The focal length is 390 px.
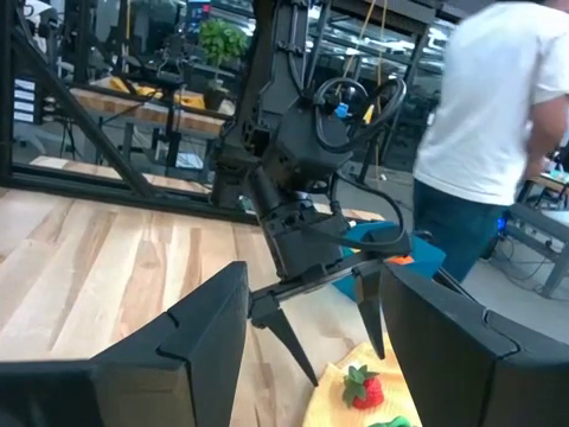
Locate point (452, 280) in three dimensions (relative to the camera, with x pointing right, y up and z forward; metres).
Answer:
(0.286, -0.114, 0.654)

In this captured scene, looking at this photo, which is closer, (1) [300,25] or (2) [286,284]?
(2) [286,284]

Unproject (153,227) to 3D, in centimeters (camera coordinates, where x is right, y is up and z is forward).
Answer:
(-19.9, -2.1, 58.9)

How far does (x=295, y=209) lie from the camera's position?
35.0cm

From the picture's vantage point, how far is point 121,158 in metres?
0.63

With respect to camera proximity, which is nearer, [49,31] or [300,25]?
[300,25]

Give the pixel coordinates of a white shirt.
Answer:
(503, 107)

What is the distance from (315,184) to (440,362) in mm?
286

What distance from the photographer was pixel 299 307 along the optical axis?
0.49 m

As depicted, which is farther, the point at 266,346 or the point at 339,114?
the point at 266,346

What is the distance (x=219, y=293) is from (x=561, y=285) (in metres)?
3.96

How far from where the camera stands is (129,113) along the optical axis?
5.145ft

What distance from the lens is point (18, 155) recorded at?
25.04 inches

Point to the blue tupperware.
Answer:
[422,254]

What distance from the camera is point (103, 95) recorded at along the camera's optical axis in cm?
158.5

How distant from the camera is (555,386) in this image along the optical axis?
49mm

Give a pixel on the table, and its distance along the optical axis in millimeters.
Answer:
(77, 273), 435 millimeters

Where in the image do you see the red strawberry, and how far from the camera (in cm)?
(362, 388), 34.3 cm

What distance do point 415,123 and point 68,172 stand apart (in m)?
4.82

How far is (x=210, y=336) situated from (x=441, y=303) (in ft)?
0.15

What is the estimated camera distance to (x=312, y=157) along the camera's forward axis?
0.32 metres
